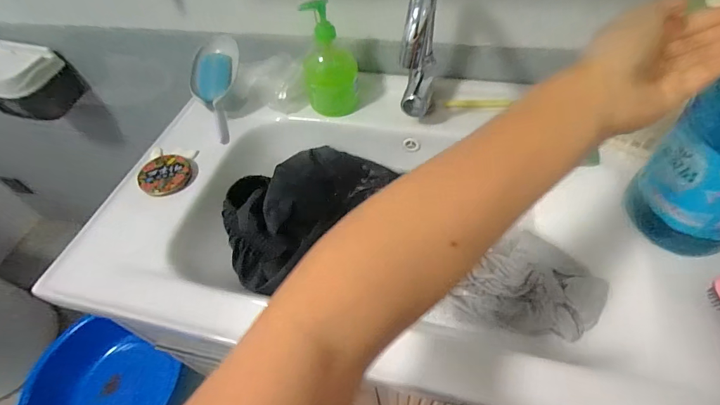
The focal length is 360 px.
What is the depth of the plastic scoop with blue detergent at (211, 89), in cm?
59.6
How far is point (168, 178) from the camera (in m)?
0.519
